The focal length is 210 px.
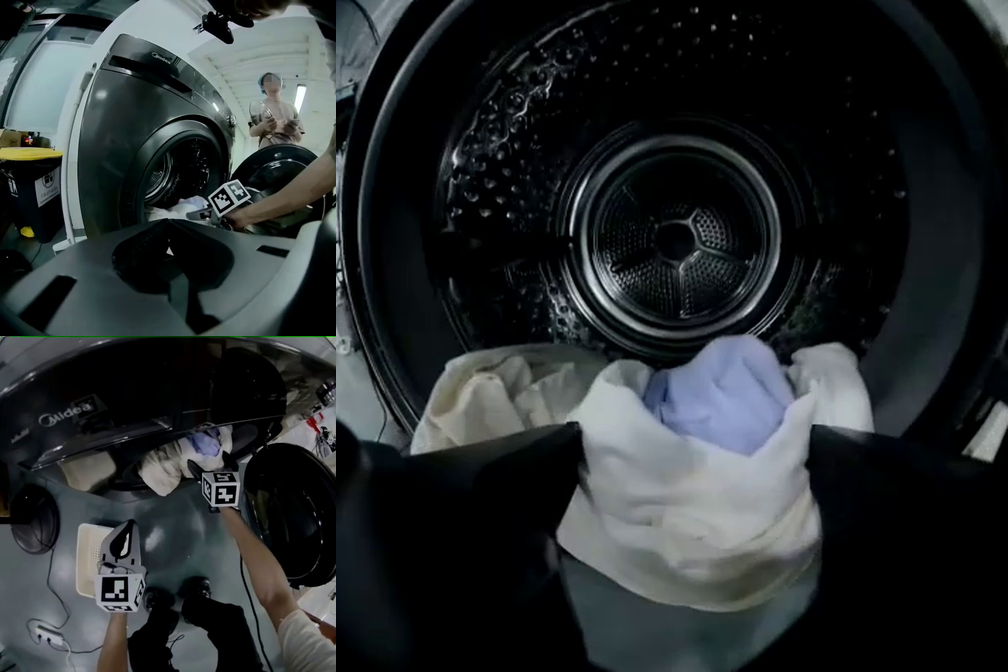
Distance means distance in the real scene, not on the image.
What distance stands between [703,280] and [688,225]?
0.14 m

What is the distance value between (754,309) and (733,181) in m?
0.30

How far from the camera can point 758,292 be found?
0.47 m

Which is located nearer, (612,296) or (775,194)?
(775,194)

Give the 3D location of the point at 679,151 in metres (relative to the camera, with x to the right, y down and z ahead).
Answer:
(0.008, -0.411, 0.387)

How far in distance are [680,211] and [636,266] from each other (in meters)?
0.17

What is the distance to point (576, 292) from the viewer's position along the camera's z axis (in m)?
0.50

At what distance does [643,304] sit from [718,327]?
19.8 centimetres

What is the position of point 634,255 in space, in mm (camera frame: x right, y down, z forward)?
(-93, -200, 511)

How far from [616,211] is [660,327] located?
30.9cm

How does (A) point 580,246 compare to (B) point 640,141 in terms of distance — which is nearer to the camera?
(B) point 640,141

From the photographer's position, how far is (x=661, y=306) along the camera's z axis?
0.54m

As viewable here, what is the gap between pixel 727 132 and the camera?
328mm

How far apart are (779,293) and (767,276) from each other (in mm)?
48

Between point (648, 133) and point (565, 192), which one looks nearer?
point (648, 133)

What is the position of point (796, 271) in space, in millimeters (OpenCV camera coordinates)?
(276, -141, 418)

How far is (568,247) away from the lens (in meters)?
0.47

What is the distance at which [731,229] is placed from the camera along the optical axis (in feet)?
1.48

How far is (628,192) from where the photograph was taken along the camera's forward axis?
1.478 ft

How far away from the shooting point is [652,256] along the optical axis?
50.7cm

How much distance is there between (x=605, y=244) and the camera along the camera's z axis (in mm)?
501
